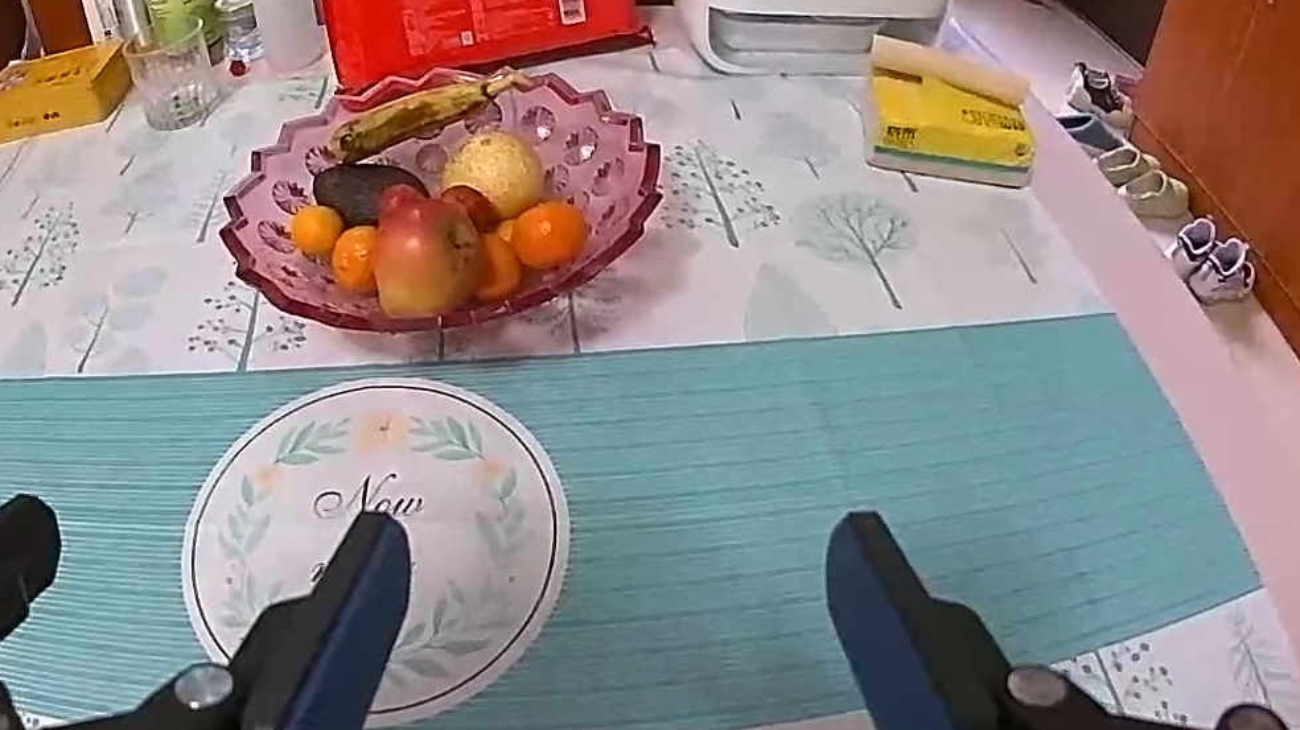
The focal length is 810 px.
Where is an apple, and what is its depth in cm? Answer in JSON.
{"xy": [427, 254], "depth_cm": 41.4}
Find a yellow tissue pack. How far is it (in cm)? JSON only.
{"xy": [926, 128], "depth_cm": 58.0}
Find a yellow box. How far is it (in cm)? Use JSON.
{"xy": [74, 86], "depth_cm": 65.3}
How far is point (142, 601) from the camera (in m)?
0.342
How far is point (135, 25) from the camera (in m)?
0.715
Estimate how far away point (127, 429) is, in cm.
41.9
